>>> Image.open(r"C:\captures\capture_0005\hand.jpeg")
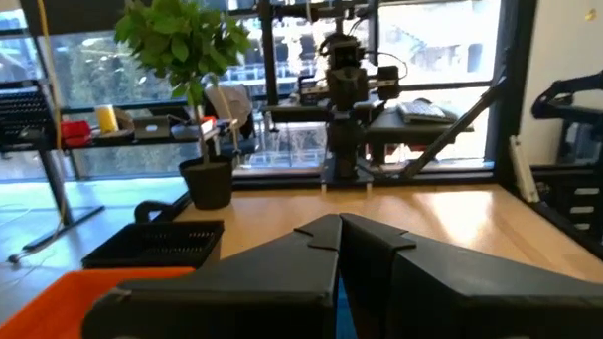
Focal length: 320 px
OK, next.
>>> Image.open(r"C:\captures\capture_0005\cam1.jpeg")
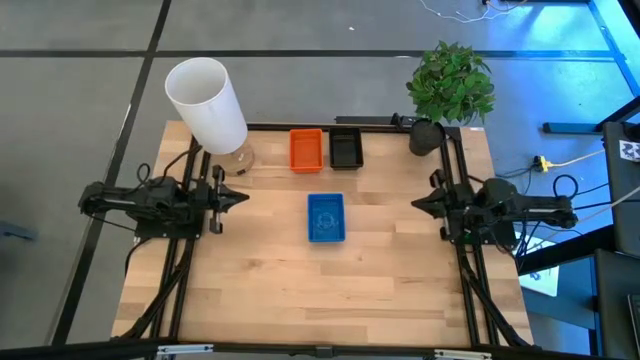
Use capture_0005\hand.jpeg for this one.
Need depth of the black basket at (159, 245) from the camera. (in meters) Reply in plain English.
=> The image puts the black basket at (159, 245) at a depth of 0.52 metres.
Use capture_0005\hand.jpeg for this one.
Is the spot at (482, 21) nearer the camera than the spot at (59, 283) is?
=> No.
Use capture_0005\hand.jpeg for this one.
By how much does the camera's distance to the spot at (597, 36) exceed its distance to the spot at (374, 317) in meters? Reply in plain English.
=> The spot at (597, 36) is more remote from the camera than the spot at (374, 317) by 2.22 metres.
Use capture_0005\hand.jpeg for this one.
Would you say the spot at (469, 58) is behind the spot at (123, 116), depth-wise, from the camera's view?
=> Yes.
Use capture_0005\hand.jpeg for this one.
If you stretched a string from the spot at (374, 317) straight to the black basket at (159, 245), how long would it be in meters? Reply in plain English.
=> A straight line from the spot at (374, 317) to the black basket at (159, 245) would be 0.53 metres long.
